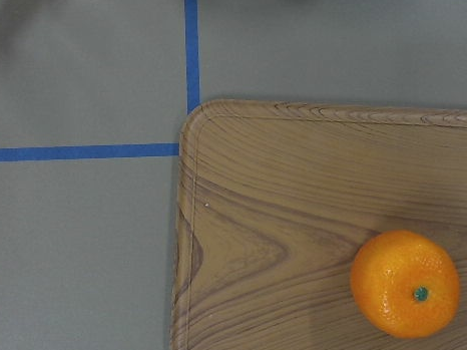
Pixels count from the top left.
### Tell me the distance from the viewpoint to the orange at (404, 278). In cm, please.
Roughly 31.1 centimeters

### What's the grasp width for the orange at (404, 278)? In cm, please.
Roughly 7.1 centimeters

